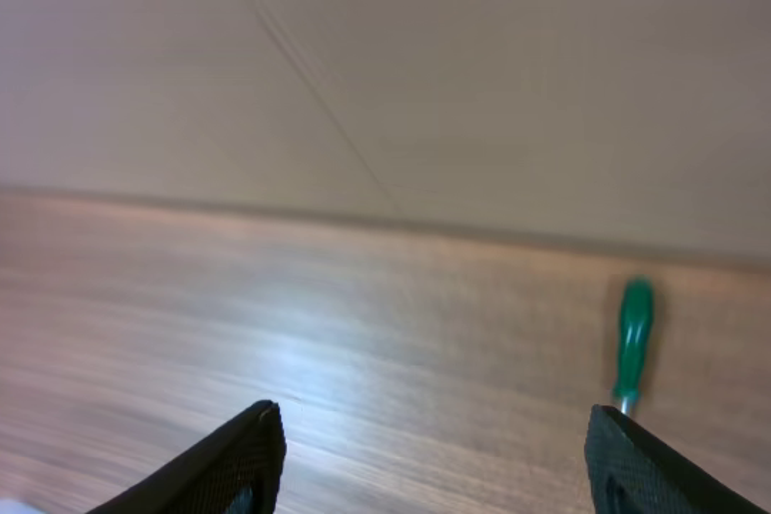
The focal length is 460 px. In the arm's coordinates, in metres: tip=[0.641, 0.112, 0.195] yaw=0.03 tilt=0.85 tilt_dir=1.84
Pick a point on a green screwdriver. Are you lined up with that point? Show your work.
Green screwdriver: pixel (636, 311)
Spot straight below the gripper: (525, 439)
Offset right in the image ≈ 0.071 m
Offset up in the image ≈ 0.070 m
Image right, in the arm's axes = (cos(yaw), sin(yaw)) = (cos(0.03), sin(0.03)) = (1.000, 0.030)
Image up, in the arm's axes = (-sin(yaw), cos(yaw)) = (-0.030, 1.000)
Move = offset right × image right + offset up × image up = 0.071 × (1.000, 0.030) + 0.070 × (-0.030, 1.000) = (0.069, 0.072) m
New position = tip + move = (0.641, 0.112) + (0.069, 0.072) = (0.710, 0.184) m
Length of the move = √(0.069² + 0.072²) = 0.100 m
Lined up (within 0.02 m)? 0.100 ≥ 0.02, so no
